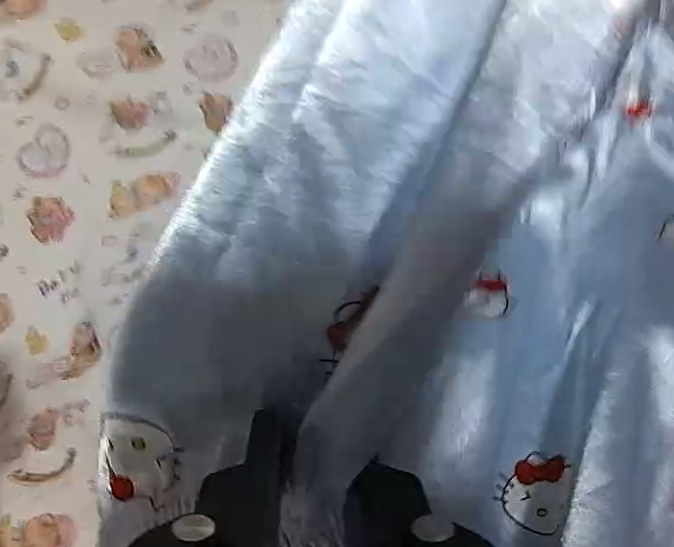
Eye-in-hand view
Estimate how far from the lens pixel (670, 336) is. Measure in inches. 6.0 inches
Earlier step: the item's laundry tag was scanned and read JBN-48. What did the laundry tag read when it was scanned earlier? The laundry tag read JBN-48.
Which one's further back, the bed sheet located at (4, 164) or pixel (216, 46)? Pixel (216, 46)
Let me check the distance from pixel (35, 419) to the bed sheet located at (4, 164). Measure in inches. 6.5 inches
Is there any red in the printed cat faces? Yes, there are red details on the cat faces.
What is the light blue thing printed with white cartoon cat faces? It is a piece of soft, folded or bunched-up fabric.
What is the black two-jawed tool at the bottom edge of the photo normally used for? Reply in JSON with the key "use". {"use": "gripping and holding objects"}
